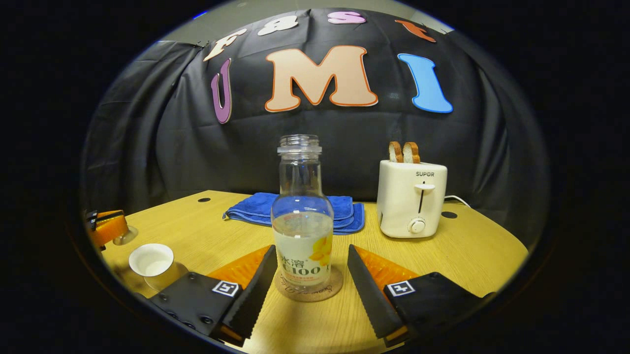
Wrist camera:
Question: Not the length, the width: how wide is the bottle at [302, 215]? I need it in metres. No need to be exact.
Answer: Looks like 0.05 metres.

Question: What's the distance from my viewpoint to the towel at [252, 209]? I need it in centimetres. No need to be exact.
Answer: That's 39 centimetres.

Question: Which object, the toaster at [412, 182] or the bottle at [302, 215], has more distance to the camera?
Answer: The toaster, I'd say.

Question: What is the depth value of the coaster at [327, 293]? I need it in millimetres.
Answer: 143 millimetres.

